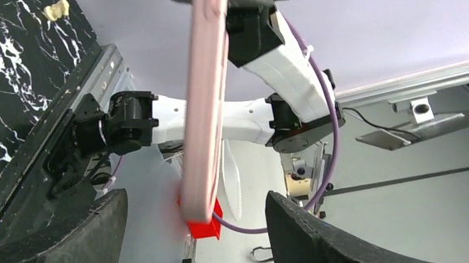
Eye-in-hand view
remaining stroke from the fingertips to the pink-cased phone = 2 centimeters
